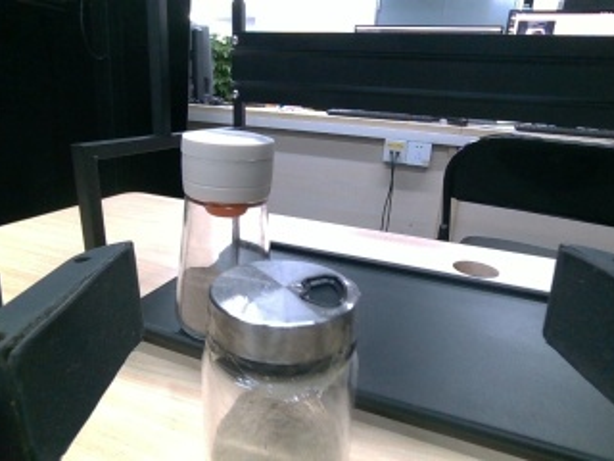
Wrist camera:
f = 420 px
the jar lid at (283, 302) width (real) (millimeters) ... 49
